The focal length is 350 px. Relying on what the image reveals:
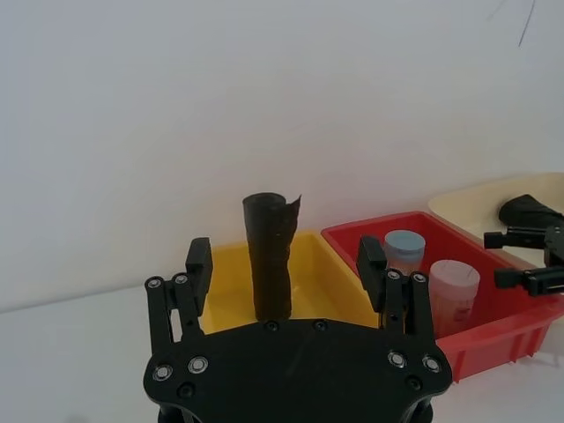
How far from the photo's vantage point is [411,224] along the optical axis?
547mm

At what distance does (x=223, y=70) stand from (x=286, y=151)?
142 mm

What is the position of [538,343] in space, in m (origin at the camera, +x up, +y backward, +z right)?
(-0.136, -0.366, 0.272)

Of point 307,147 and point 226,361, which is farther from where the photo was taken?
point 307,147

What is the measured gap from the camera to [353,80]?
1.646 ft

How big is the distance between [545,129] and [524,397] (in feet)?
1.76

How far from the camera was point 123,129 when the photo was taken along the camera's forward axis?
1.452 feet

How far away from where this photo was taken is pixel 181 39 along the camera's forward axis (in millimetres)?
420

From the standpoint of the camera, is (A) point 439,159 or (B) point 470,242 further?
(A) point 439,159

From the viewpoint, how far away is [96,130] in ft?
1.43

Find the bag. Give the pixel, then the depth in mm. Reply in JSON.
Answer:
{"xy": [269, 256], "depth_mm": 384}

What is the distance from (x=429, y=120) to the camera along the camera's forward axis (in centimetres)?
56.5

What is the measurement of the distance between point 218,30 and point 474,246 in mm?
427

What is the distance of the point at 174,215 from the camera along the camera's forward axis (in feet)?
1.66

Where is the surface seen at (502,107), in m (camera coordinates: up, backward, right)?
(0.188, -0.601, 0.385)

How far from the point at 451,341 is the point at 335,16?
414 millimetres

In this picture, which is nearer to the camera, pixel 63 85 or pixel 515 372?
pixel 515 372

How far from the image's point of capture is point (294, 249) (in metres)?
0.51
